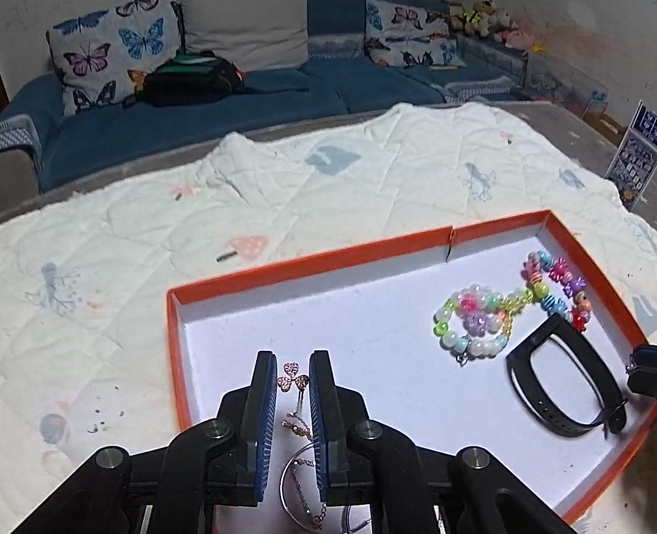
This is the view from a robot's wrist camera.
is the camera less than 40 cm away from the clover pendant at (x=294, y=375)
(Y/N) Y
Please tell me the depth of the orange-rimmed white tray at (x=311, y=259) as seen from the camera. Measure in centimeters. 19.7 cm
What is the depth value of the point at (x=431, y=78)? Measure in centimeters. 150.3 cm
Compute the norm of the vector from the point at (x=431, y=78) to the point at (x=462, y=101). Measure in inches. 8.9 in
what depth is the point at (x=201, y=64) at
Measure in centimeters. 116.5 cm
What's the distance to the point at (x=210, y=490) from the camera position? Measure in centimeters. 6.2 cm
